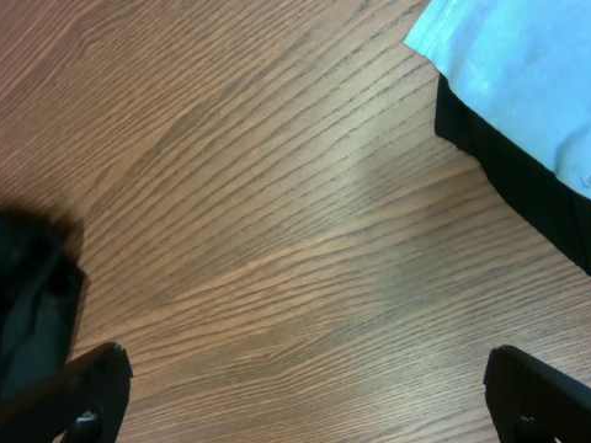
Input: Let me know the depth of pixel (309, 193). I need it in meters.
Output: approximately 0.279 m
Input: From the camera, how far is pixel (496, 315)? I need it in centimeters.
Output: approximately 26.1 cm
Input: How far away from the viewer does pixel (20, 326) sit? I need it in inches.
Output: approximately 14.3 in
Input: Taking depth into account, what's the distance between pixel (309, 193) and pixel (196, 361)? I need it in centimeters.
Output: approximately 18.2 cm
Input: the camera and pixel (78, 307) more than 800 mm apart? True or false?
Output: false
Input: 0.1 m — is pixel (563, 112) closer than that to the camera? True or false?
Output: false
